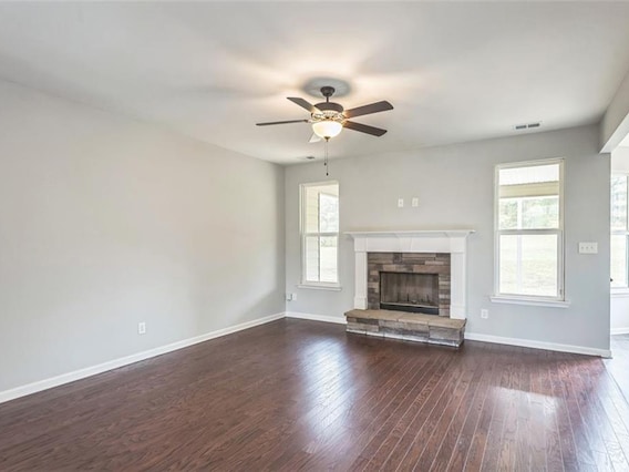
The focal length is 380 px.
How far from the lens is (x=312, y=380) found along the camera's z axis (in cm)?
357

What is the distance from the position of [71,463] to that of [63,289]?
1.75 meters

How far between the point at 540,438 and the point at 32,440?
3.41 meters

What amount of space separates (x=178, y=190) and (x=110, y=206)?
91 cm

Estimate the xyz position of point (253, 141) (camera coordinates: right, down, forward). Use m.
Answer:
(-0.81, -1.24, 4.94)

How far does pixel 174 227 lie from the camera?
181 inches

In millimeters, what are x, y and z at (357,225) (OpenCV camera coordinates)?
(672, -166, 5926)

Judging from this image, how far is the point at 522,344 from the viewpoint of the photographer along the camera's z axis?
4.70 m

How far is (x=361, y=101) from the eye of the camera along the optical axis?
11.6ft

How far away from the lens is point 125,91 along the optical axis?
333 centimetres

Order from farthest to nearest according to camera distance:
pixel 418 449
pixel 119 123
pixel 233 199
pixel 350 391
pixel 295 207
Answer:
pixel 295 207, pixel 233 199, pixel 119 123, pixel 350 391, pixel 418 449

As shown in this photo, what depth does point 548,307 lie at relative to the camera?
14.9 ft

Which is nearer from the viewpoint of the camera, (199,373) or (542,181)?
(199,373)

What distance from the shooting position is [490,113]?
3.90 m

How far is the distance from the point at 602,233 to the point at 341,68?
11.9 ft

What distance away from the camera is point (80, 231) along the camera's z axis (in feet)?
11.9

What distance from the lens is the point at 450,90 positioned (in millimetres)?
3293

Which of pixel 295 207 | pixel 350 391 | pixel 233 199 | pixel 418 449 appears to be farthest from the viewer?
pixel 295 207

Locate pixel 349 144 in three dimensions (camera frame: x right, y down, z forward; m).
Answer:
(0.48, -1.26, 5.16)

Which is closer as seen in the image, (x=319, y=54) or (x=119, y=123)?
(x=319, y=54)

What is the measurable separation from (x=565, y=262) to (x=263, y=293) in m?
4.20

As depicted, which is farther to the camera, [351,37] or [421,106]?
[421,106]

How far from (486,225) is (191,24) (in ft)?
13.7
